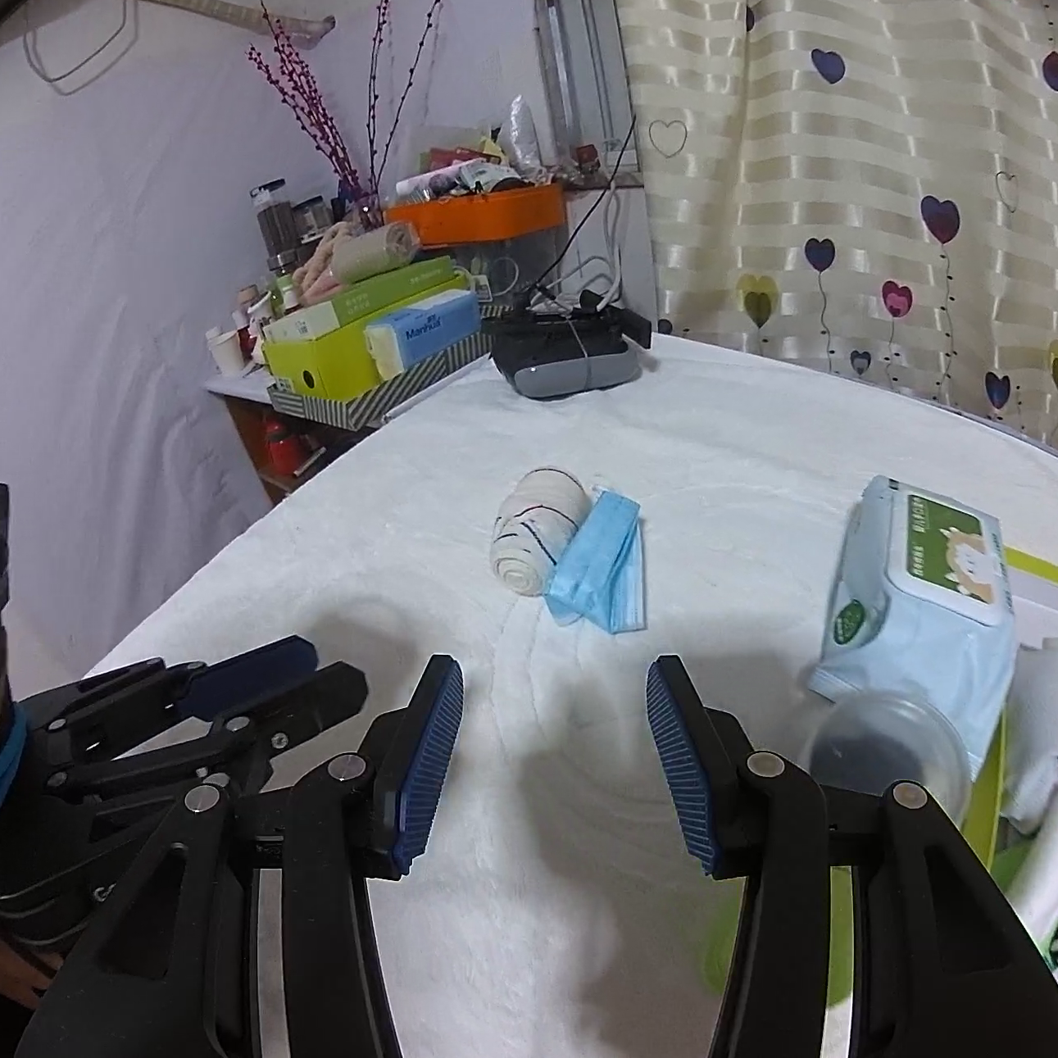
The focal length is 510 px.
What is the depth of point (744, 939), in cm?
4.5
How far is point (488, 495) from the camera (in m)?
0.370
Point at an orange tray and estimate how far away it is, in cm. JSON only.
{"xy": [476, 215], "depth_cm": 63.3}
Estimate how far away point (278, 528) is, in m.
0.380
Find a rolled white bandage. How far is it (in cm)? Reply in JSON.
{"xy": [538, 530], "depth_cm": 27.0}
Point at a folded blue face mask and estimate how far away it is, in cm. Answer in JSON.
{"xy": [603, 571], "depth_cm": 25.9}
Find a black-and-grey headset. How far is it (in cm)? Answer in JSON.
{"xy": [566, 354], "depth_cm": 45.2}
